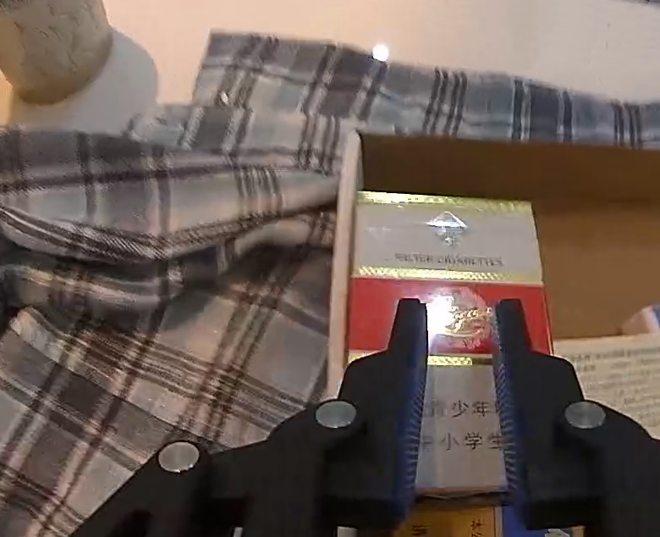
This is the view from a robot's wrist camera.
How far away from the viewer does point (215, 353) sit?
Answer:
19.2 cm
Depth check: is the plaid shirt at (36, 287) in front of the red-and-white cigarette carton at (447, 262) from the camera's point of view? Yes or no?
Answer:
No
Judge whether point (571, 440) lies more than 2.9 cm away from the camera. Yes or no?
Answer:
Yes
